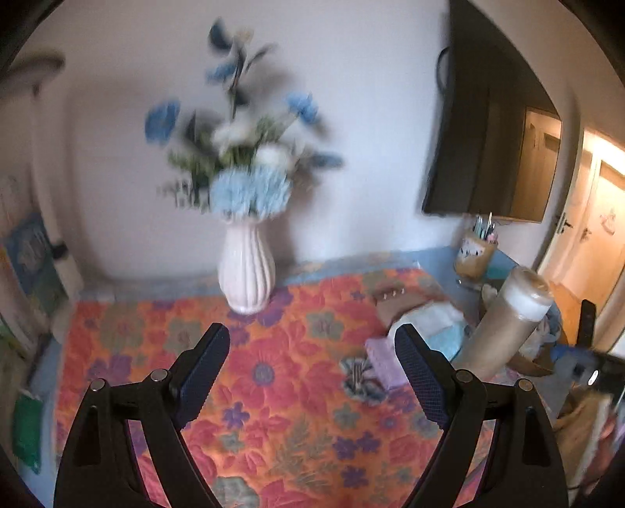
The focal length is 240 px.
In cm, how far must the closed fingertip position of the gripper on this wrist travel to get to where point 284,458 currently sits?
18.8

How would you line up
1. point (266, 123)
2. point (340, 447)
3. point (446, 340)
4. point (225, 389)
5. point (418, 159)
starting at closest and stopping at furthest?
point (340, 447) → point (225, 389) → point (446, 340) → point (266, 123) → point (418, 159)

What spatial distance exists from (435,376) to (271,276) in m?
0.310

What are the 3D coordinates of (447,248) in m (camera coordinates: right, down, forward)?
(0.434, -0.041, 0.668)

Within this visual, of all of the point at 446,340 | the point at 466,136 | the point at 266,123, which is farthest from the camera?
the point at 466,136

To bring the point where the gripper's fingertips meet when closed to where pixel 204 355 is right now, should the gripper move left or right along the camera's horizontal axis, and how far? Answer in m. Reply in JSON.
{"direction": "left", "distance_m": 0.041}

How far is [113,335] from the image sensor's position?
271 mm

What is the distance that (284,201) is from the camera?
291mm

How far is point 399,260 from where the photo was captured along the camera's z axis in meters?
0.553

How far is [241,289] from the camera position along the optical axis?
1.101 ft

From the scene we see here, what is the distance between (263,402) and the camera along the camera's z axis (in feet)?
0.816

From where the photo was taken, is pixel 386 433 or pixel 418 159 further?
pixel 418 159

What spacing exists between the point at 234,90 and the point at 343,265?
39.5 centimetres

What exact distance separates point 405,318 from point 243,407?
244 millimetres

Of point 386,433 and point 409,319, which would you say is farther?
point 409,319

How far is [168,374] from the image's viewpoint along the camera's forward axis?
6.7 cm

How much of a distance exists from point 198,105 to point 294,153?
181 millimetres

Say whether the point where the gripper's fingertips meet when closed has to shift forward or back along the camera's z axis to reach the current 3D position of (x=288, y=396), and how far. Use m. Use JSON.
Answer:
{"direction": "forward", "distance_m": 0.130}

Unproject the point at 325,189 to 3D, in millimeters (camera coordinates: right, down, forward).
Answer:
(31, -137, 444)

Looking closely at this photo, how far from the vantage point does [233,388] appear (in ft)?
0.850

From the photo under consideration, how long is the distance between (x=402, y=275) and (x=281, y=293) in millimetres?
266

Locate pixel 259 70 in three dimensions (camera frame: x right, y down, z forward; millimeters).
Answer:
(-78, -298, 283)

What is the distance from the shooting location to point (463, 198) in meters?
0.436

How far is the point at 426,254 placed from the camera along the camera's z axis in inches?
24.14

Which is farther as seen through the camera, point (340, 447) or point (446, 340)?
point (446, 340)

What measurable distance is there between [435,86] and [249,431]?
68.6cm

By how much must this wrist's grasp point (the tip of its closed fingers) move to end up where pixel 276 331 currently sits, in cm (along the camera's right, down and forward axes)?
(-4.9, 7.0, 21.6)
